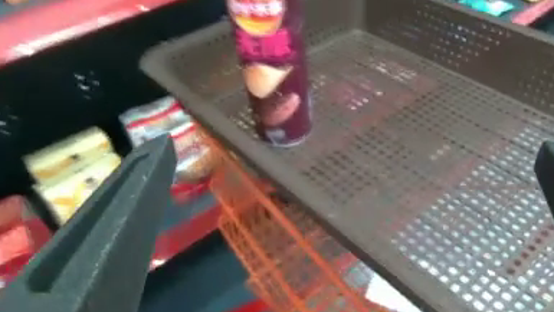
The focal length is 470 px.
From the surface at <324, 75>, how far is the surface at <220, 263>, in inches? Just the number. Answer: 31.0
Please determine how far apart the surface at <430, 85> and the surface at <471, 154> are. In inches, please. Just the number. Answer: 5.0
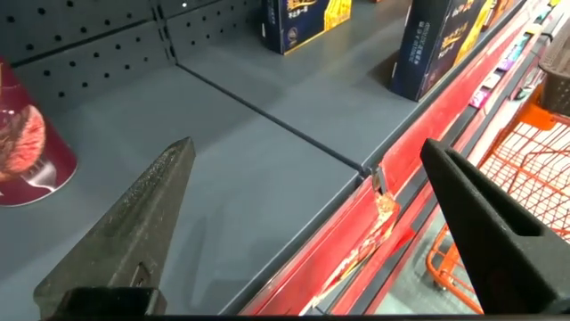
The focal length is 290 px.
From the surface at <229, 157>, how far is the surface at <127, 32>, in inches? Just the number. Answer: 7.8
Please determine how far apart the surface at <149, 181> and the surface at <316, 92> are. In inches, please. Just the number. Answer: 10.0
